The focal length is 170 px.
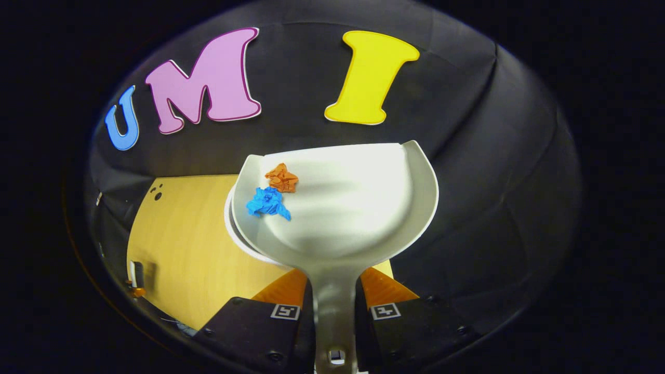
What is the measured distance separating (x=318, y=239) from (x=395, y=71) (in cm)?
40.6

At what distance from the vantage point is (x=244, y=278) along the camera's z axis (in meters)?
0.34

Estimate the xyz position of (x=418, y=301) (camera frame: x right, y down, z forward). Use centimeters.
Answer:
(4.6, 6.8, 6.3)

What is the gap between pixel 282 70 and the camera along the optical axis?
251mm

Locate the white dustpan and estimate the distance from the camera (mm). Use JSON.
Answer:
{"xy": [353, 208], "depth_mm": 170}

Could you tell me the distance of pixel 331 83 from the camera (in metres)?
0.30

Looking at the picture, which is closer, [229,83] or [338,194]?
[338,194]

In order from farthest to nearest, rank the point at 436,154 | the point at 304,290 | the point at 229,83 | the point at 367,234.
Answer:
the point at 436,154, the point at 229,83, the point at 367,234, the point at 304,290

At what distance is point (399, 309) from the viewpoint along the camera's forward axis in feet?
0.19

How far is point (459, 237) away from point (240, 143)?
2.893ft

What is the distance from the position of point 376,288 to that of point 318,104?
41.2 cm

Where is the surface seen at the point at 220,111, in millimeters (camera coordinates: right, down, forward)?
(-293, -233, 309)

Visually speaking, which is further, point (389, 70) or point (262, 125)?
point (262, 125)

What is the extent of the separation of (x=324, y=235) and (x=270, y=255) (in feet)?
0.19

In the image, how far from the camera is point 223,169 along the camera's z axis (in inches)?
21.34

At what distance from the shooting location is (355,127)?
42.9 cm

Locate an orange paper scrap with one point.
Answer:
(282, 178)

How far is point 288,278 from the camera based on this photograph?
0.354ft

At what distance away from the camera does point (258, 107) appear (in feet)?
1.08
